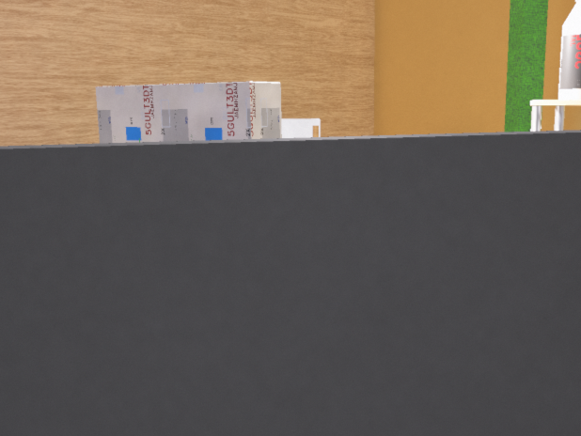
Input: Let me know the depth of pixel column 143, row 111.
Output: Approx. 69.2 centimeters.
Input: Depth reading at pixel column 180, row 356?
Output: Approx. 27.7 centimeters.
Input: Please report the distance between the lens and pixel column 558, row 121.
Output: Approx. 103.0 centimeters.
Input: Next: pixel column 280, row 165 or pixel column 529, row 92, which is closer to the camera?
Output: Pixel column 280, row 165.
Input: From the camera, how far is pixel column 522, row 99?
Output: Approx. 230.1 centimeters.
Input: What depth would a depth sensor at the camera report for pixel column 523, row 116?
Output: Approx. 231.2 centimeters.
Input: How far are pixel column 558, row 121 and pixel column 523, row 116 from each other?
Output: Approx. 135.6 centimeters.
